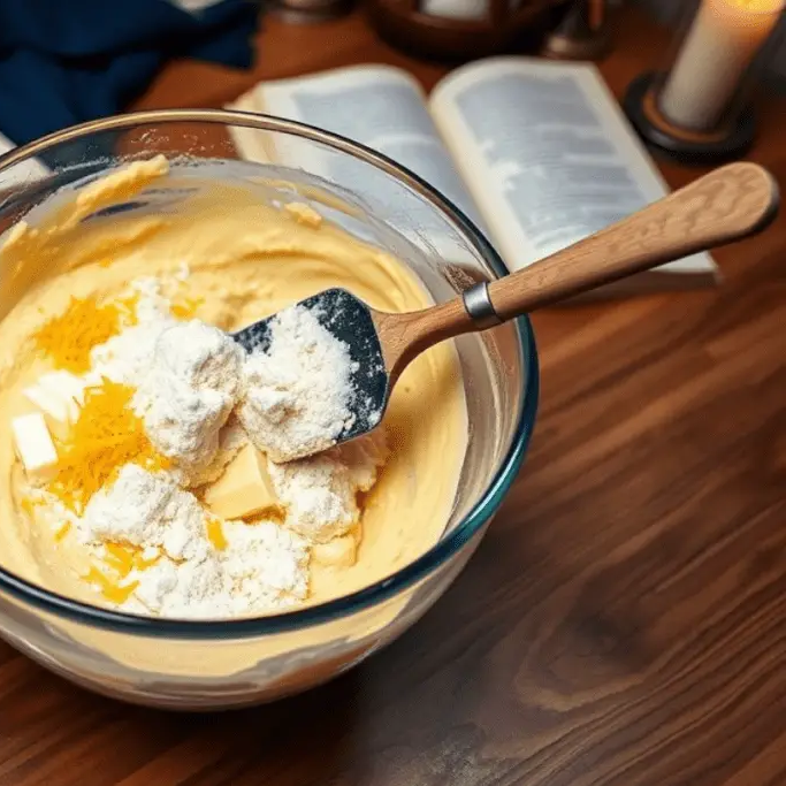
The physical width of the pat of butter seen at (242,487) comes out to 1.1 inches.
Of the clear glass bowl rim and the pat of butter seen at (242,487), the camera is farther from the pat of butter.
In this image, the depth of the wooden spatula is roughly 23.0 inches.
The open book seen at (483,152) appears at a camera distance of 33.7 inches.
